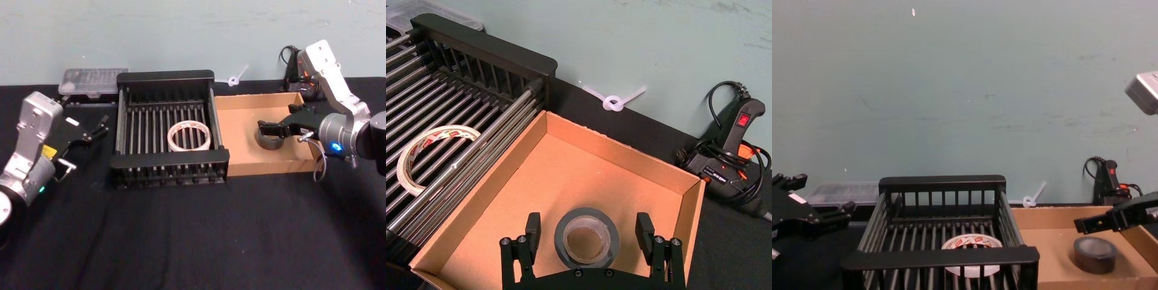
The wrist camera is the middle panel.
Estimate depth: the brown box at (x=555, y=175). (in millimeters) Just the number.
280
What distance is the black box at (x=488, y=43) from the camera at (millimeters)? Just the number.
282
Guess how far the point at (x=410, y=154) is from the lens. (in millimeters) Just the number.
261
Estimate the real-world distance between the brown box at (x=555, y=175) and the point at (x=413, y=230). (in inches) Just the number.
5.7
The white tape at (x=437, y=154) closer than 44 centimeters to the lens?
yes
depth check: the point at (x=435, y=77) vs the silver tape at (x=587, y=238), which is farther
point at (x=435, y=77)
